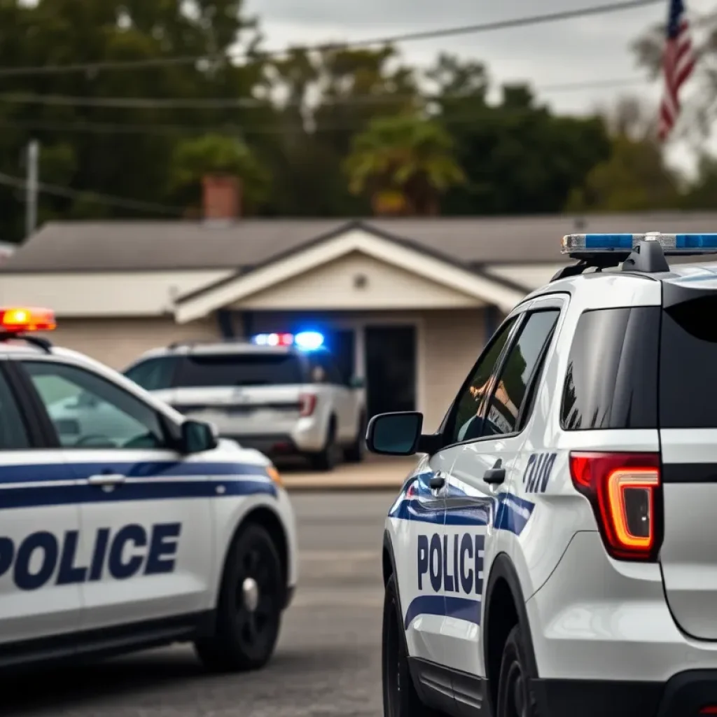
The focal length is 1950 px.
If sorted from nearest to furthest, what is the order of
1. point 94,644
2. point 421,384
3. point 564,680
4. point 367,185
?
point 564,680, point 94,644, point 421,384, point 367,185

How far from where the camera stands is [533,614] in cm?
507

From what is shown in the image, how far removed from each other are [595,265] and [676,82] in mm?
25104

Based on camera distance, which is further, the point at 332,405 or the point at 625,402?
the point at 332,405

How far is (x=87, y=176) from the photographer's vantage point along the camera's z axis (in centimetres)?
7656

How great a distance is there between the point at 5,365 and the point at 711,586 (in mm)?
4617

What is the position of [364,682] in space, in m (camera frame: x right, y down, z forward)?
(0.03, 1.57, 9.41)

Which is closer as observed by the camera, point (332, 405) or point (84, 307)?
point (332, 405)

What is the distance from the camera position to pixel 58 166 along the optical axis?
225 feet

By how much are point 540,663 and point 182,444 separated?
4697mm

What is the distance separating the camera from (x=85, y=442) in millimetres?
9000

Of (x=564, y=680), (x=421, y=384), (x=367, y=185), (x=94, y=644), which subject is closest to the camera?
(x=564, y=680)

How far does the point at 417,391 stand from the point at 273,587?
2413cm

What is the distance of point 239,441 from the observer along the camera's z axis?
25.6 metres

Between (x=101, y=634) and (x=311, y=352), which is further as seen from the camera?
(x=311, y=352)

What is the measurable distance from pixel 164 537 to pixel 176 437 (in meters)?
0.51

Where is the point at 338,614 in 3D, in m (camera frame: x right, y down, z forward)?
(-0.13, 1.62, 12.33)

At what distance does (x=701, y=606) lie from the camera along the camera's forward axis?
4789 mm

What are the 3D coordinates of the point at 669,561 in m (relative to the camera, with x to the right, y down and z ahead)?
(0.77, 0.50, 4.82)

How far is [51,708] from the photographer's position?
28.9 feet

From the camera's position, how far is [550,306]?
585cm

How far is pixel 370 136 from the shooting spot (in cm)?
6950

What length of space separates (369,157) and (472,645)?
58.4 m
